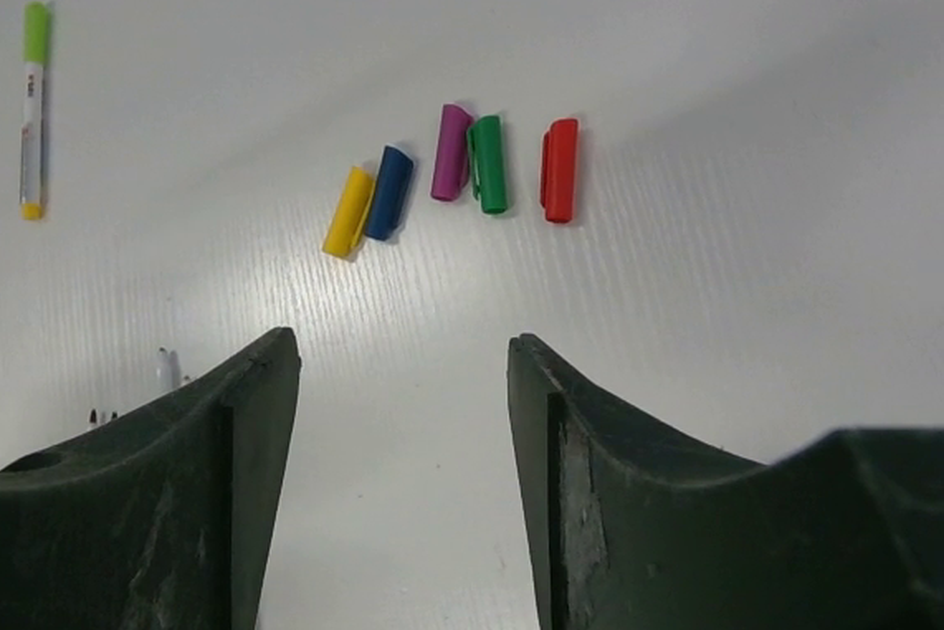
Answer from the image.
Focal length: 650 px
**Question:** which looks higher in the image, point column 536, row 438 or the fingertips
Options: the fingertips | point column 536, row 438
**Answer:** the fingertips

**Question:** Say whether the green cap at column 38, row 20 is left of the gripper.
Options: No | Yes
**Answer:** Yes

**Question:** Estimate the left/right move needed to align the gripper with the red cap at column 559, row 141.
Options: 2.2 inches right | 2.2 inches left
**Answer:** 2.2 inches right

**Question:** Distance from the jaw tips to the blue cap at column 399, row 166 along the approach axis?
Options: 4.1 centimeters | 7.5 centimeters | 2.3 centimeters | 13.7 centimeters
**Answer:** 13.7 centimeters

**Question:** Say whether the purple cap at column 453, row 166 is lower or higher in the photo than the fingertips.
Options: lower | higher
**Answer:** higher

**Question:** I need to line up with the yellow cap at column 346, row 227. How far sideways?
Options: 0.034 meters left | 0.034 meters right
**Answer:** 0.034 meters left

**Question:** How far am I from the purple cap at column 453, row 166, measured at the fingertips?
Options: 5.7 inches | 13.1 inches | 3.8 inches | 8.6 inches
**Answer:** 5.7 inches

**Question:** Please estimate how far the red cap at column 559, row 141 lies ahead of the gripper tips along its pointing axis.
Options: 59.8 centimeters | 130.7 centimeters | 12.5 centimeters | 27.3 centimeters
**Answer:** 12.5 centimeters

